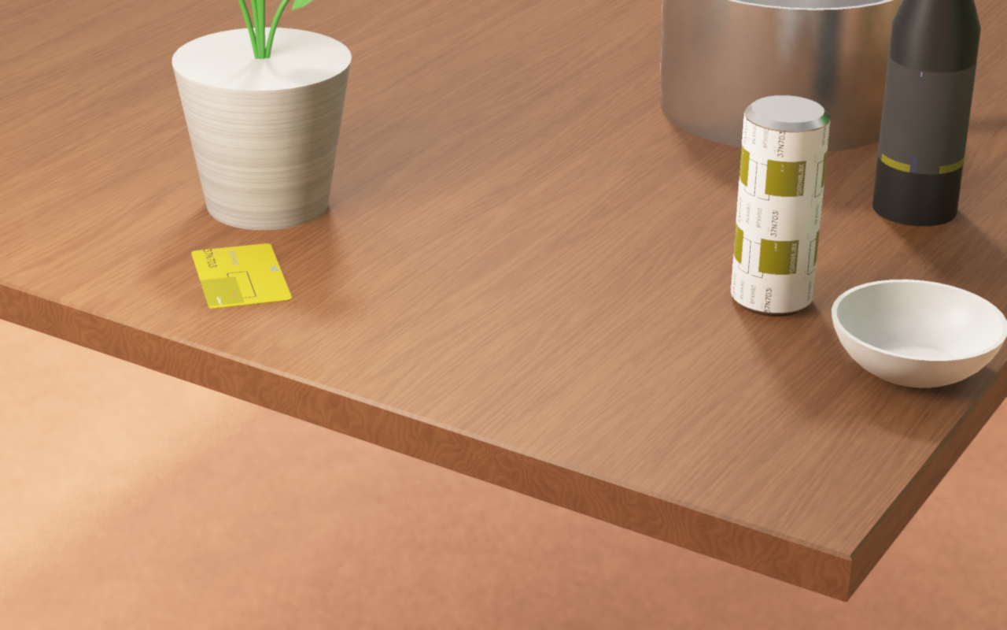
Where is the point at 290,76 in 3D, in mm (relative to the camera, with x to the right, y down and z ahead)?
(-143, -160, 1386)

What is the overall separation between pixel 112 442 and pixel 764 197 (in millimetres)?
1249

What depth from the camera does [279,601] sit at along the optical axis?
208.8 cm

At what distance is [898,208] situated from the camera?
4.762 feet

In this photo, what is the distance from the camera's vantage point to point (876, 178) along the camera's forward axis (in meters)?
1.47

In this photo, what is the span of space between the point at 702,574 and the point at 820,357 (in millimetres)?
896

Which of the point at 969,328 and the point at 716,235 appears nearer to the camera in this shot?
the point at 969,328

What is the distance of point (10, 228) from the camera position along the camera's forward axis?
4.674ft

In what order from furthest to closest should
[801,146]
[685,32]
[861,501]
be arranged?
[685,32] → [801,146] → [861,501]

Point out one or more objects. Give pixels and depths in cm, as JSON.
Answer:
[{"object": "can", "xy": [780, 205], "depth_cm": 128.6}]

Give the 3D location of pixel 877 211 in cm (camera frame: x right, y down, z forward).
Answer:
(26.6, -7.4, 146.9)

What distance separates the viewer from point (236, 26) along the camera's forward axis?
5.889 ft

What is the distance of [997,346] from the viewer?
122.3cm

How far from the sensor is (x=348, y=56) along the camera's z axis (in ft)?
4.67

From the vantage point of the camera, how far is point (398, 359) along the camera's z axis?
1.27 m

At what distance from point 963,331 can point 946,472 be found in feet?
0.36

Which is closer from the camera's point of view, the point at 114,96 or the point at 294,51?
the point at 294,51

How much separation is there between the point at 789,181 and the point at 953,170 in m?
0.21
